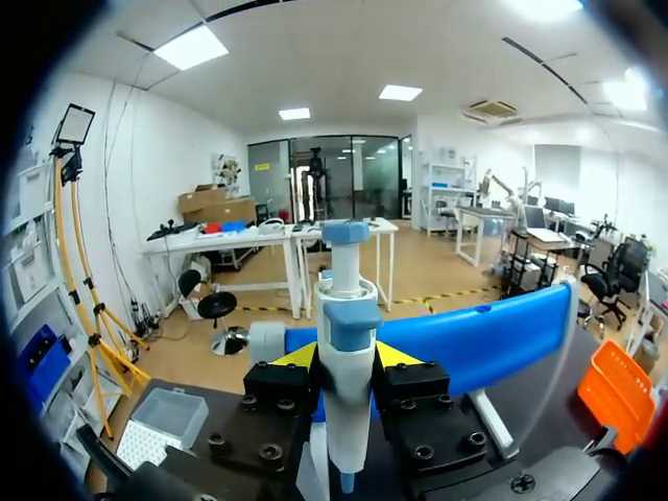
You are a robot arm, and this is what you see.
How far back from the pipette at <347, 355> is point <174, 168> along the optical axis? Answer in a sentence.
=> Point <174, 168> is 2.1 m farther back.
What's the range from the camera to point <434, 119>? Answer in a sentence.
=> Point <434, 119> sits about 3.7 m away.
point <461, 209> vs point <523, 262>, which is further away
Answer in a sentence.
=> Point <461, 209> is farther.
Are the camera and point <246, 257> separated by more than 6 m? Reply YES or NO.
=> NO
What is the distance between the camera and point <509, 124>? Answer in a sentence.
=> That's 2.8 m.
